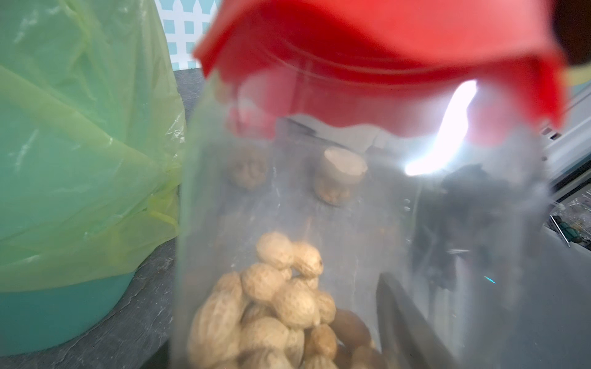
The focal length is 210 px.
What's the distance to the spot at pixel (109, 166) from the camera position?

The depth is 10.0 cm.

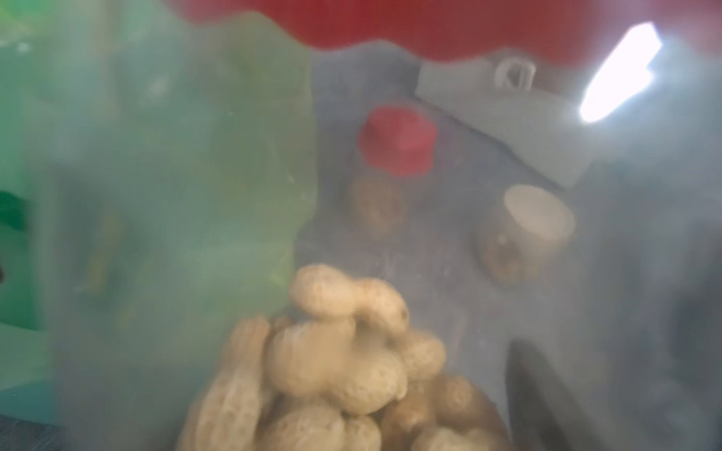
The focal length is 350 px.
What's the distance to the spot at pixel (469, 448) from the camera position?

The depth is 6.8 cm.

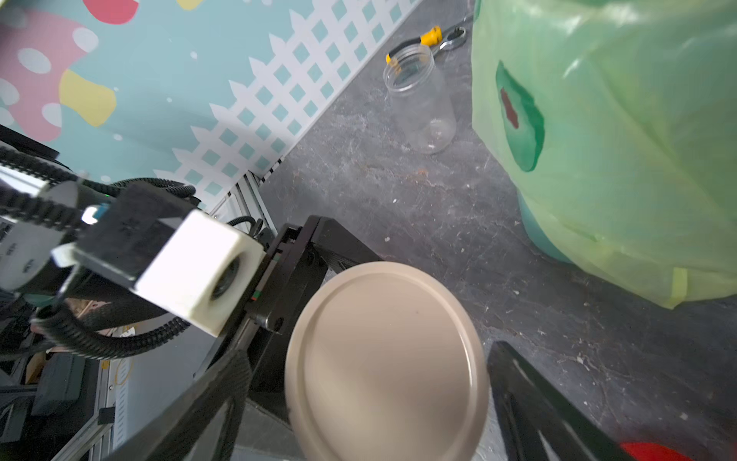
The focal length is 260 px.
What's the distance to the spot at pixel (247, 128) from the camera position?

The depth is 60.1 cm.

